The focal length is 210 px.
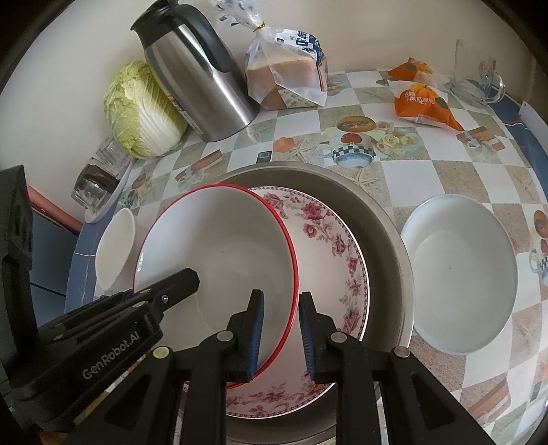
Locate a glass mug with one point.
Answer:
(480,86)

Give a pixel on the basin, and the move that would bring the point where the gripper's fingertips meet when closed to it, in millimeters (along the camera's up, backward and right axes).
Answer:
[387,223], offset (49, 5, 71)

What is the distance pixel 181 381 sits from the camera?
0.06 metres

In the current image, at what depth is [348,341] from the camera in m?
0.07

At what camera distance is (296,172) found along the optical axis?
17.1cm

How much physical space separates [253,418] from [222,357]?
76 millimetres

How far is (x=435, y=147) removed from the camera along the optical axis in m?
0.19

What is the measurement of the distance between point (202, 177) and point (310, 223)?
21.0cm

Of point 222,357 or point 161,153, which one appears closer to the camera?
point 222,357

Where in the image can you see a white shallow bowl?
(459, 270)

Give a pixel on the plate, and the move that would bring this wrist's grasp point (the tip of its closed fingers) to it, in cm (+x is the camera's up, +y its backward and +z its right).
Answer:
(339, 253), offset (2.8, -1.4, 4.2)

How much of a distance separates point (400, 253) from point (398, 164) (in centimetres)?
14.3

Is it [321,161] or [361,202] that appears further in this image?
[321,161]

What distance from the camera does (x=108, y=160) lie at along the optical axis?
415mm

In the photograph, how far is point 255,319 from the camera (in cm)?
9.2

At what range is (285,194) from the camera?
0.17 meters

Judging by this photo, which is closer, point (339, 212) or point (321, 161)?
point (339, 212)

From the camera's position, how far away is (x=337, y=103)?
269 millimetres

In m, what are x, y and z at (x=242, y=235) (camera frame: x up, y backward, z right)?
(0.004, -0.152, -0.026)

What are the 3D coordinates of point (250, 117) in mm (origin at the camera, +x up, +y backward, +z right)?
(211, -312, -46)

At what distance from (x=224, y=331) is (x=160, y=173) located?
1.265ft
